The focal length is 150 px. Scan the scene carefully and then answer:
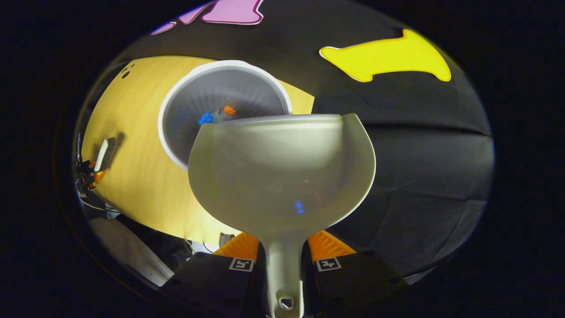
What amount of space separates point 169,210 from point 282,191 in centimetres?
44.6

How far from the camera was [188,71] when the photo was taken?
330mm

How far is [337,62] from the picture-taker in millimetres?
229

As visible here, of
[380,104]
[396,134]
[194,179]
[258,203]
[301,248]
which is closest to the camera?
[301,248]

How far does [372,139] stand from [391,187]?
0.840 feet

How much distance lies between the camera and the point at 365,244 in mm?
476

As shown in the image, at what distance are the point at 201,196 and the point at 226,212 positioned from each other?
0.030 m

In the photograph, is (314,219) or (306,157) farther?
(306,157)

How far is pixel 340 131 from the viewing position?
0.544 feet

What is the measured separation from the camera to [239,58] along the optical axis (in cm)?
31.2

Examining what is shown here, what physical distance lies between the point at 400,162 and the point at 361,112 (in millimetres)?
293

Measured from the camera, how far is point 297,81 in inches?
16.85

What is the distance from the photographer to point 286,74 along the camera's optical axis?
1.299ft

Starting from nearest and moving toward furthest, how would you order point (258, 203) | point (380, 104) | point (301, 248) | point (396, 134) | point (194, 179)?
point (301, 248) → point (194, 179) → point (258, 203) → point (380, 104) → point (396, 134)

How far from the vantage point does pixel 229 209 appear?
5.13 inches

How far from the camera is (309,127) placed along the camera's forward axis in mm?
166

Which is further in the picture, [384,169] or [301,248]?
[384,169]

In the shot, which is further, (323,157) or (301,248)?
(323,157)

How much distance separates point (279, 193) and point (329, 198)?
0.188 feet

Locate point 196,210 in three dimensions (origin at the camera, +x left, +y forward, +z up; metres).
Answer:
(0.291, 0.383, -0.184)

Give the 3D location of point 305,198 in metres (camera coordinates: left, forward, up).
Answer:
(-0.025, 0.153, -0.045)

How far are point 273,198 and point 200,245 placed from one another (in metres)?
0.520

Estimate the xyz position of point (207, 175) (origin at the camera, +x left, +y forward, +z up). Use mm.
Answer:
(87, 145, -17)
